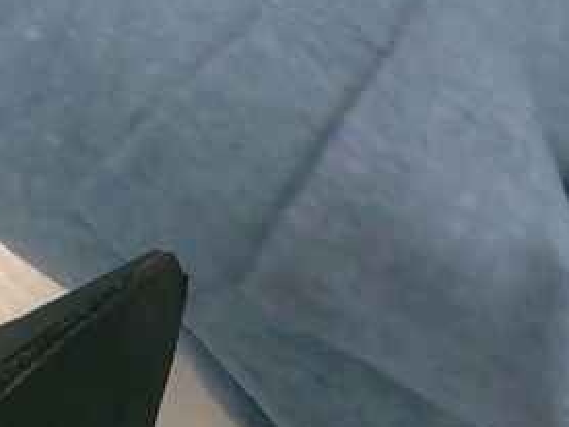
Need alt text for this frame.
Dark gripper finger over a folded blue-gray cloth on a pale surface.

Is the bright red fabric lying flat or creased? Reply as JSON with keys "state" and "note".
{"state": "creased", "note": "the fabric is grayish blue, not bright red"}

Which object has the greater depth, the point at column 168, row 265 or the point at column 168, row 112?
the point at column 168, row 112

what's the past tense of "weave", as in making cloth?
wove

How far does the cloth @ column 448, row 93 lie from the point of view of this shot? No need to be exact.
16 centimeters

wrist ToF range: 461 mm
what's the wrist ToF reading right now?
The wrist ToF reads 461 mm.

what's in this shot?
A creased blue-gray cloth fills most of the view, with a pale surface peeking out at the lower left and a dark gripper finger in front of it.

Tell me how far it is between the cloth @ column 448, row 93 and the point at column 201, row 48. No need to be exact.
8 centimeters

